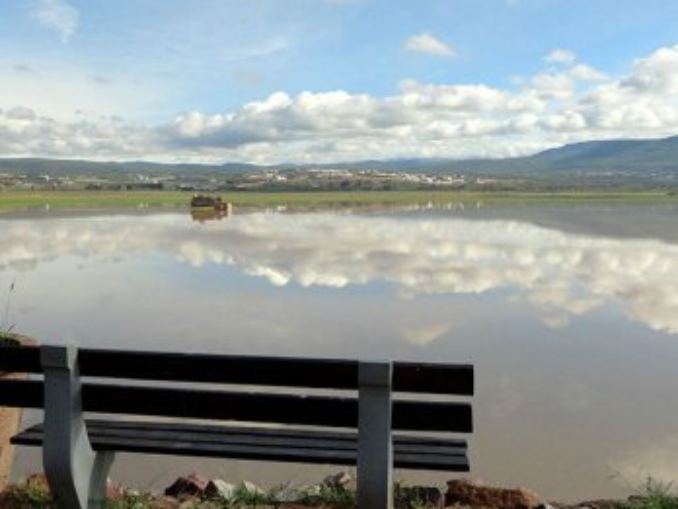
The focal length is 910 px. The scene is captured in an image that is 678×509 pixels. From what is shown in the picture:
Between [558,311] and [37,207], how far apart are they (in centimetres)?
4968

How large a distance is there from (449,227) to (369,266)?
18.2 metres

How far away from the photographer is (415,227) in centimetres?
3945

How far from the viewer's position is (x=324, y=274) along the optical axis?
20.1 m

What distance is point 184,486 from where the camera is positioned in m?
6.35

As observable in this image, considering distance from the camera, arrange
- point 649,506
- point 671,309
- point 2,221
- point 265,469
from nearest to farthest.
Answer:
point 649,506
point 265,469
point 671,309
point 2,221

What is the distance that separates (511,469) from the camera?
7.29 m

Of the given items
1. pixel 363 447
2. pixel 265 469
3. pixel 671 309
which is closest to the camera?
pixel 363 447

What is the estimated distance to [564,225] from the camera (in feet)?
138

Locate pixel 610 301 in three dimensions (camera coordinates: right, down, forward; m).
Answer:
(4.79, 0.82, 16.28)

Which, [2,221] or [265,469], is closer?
[265,469]

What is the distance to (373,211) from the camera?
57.0 m

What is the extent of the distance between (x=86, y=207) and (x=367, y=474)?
59.1 meters

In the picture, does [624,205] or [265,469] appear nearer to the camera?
[265,469]

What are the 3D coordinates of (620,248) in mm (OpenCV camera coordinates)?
(8550, -184, 28052)

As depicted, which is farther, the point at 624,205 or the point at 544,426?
the point at 624,205

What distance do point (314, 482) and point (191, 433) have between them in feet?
8.78

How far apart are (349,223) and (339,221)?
2.19 m

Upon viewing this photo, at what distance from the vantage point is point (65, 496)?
442 centimetres

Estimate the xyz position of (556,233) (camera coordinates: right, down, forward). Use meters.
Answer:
(8.46, -0.84, 35.86)

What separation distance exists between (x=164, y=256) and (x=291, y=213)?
29921mm

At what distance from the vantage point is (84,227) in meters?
37.8

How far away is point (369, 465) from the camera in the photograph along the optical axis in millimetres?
4170
